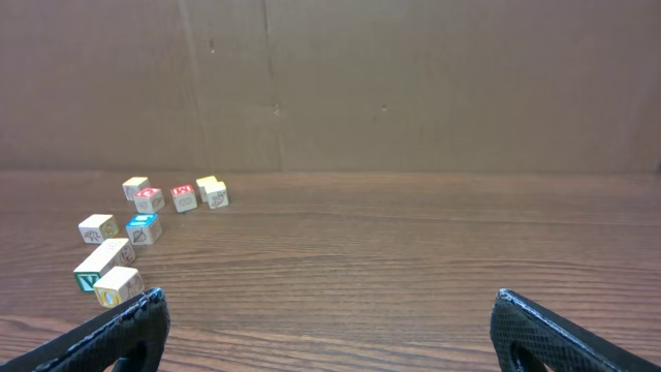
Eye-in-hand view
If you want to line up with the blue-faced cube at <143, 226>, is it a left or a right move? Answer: Left.
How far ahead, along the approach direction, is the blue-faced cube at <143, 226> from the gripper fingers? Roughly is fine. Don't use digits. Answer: Twelve inches.
